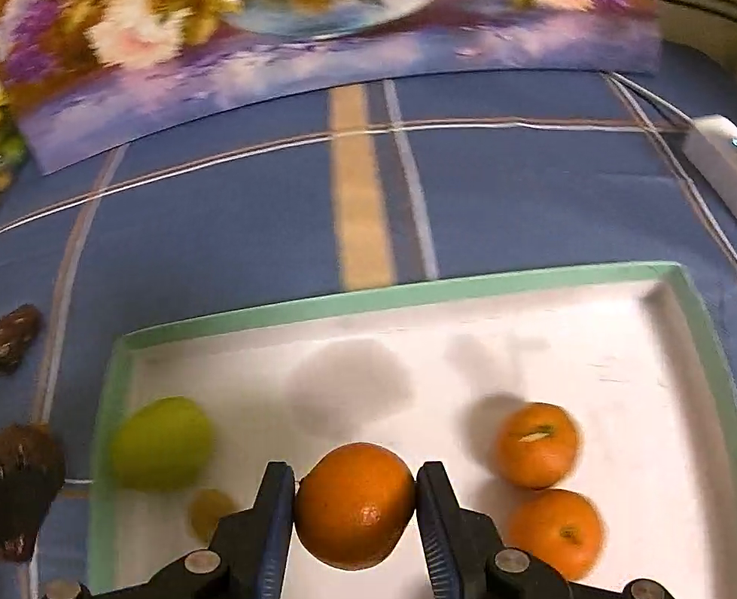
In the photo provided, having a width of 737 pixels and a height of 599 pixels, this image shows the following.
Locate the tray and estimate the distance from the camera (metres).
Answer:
[391, 295], 0.208 metres

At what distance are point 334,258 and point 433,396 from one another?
9.2 cm

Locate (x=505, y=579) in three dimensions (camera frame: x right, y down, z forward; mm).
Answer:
(24, 46, 64)

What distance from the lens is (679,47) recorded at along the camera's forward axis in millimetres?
373

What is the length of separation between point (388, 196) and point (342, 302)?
88mm

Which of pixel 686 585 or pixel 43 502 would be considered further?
pixel 686 585

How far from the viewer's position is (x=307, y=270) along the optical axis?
24.7 centimetres

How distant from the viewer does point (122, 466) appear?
17.1cm

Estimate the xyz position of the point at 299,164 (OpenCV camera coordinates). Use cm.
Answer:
(-4.5, -9.0, 29.5)

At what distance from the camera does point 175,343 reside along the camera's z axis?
21.9 centimetres

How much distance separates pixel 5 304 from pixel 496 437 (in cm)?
35.4

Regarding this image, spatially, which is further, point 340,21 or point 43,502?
point 340,21

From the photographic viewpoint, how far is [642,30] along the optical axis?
30.1 centimetres

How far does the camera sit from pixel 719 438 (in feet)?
0.533

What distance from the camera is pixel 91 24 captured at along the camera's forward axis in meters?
0.277

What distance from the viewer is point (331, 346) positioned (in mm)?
223

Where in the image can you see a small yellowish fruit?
(210, 510)

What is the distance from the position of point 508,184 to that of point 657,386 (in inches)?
5.67

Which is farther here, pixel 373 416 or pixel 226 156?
pixel 226 156
